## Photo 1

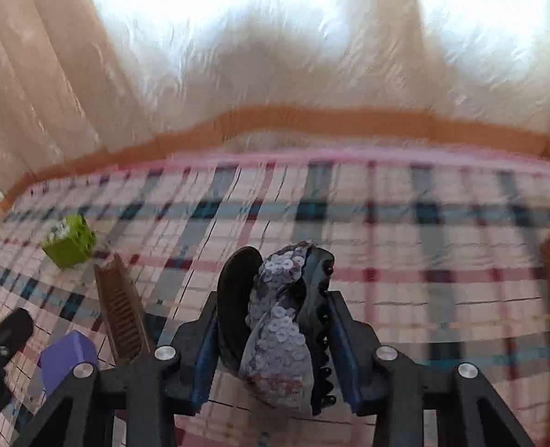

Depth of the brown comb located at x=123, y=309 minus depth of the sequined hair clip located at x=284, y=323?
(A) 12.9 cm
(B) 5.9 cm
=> (B) 5.9 cm
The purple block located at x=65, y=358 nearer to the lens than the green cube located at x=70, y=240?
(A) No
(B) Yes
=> (B) Yes
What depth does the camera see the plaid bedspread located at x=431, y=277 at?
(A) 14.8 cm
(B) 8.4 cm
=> (A) 14.8 cm
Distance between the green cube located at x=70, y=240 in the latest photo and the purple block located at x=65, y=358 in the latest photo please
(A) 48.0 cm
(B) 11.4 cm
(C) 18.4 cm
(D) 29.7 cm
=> (B) 11.4 cm
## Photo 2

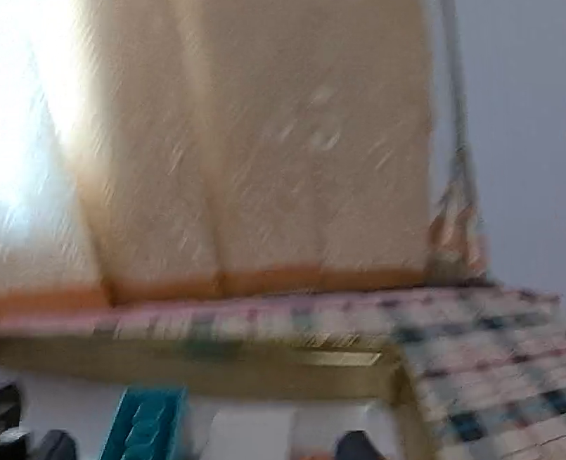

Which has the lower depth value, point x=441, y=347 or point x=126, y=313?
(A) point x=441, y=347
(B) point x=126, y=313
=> (A) point x=441, y=347
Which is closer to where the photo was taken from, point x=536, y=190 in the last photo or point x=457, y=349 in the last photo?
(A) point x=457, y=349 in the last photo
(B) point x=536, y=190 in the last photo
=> (A) point x=457, y=349 in the last photo
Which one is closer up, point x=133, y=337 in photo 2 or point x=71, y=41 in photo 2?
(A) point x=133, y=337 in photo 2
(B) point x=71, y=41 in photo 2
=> (A) point x=133, y=337 in photo 2
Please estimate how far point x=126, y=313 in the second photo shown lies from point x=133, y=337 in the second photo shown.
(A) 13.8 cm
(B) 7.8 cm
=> (A) 13.8 cm
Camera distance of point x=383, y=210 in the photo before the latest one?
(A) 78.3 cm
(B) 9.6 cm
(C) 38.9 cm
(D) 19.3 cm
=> (D) 19.3 cm
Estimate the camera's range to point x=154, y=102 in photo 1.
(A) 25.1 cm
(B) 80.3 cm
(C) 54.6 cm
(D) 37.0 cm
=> (A) 25.1 cm
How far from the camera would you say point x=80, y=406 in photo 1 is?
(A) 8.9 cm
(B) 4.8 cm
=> (B) 4.8 cm
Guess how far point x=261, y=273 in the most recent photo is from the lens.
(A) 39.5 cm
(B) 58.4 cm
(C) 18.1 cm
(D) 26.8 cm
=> (A) 39.5 cm
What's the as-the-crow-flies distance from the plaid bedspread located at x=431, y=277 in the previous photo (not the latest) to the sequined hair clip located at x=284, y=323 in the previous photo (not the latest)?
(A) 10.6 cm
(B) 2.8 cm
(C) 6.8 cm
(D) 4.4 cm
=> (A) 10.6 cm
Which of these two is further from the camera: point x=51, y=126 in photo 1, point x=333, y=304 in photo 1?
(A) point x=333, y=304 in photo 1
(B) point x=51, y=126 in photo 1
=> (B) point x=51, y=126 in photo 1
